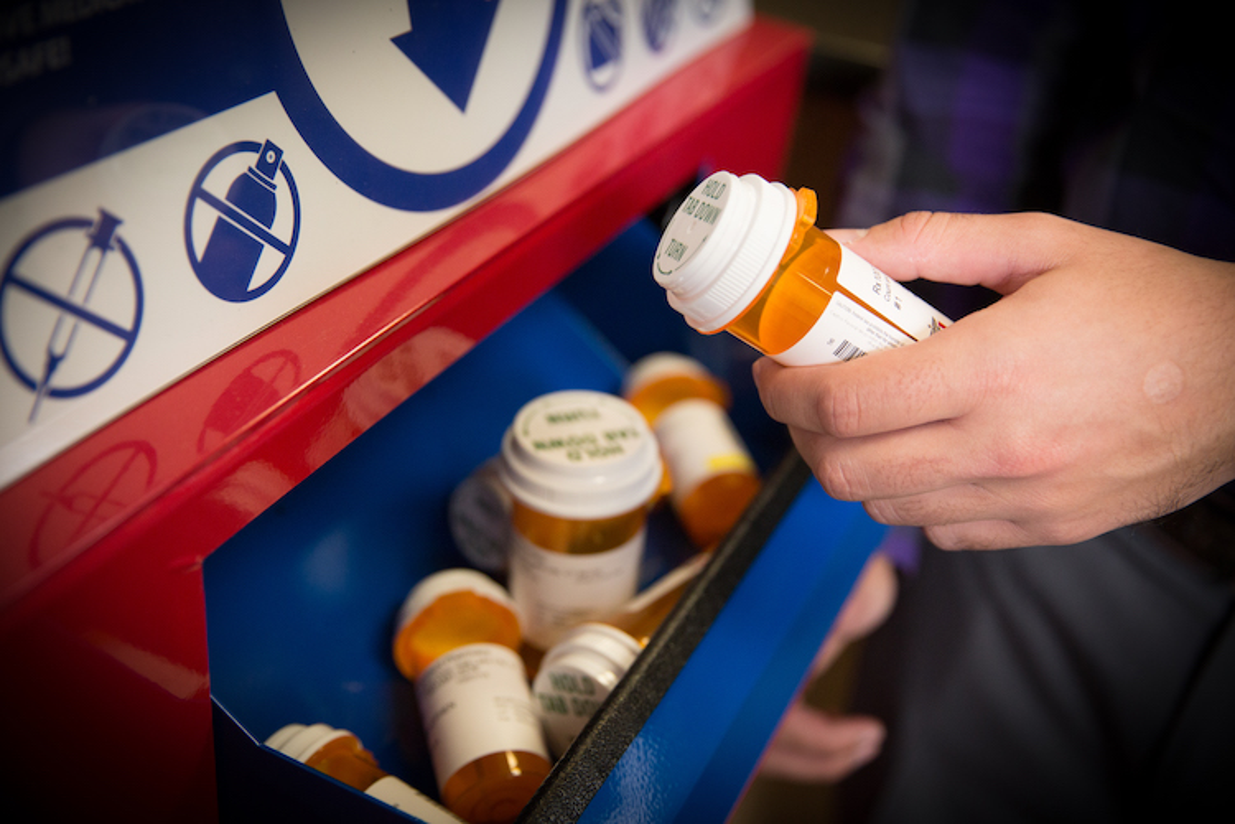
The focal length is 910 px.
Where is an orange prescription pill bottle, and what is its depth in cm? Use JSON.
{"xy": [781, 277], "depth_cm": 23.0}
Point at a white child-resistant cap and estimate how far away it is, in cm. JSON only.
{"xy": [723, 246], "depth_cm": 21.7}
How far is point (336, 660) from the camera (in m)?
0.300
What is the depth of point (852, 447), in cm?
25.0
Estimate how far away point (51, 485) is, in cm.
18.8
